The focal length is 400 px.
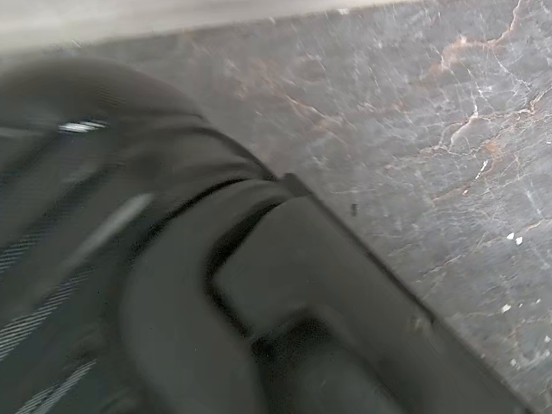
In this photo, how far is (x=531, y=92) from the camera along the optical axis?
1.019 ft

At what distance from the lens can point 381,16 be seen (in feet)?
1.176

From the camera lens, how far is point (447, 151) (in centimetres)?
31.5

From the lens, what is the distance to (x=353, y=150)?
33.4cm

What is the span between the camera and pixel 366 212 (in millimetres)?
318

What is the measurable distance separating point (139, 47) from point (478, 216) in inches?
12.91

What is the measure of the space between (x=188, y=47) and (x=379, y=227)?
0.228 meters

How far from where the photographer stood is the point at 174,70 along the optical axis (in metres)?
0.390

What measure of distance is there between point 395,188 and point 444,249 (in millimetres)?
62

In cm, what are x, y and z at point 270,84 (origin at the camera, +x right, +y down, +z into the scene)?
(0.0, -9.8, 36.6)

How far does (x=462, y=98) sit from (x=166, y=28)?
0.270m

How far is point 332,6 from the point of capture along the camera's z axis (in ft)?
1.219

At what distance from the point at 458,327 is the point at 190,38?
32.7 centimetres

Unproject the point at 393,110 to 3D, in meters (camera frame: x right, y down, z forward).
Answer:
(0.102, -0.076, 0.334)

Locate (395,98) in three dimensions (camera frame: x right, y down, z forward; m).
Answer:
(0.104, -0.086, 0.337)

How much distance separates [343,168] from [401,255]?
83mm

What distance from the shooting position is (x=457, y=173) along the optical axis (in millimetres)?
308

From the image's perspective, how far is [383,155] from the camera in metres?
0.327
